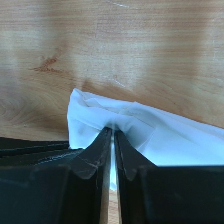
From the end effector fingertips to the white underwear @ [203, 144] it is 6 cm.
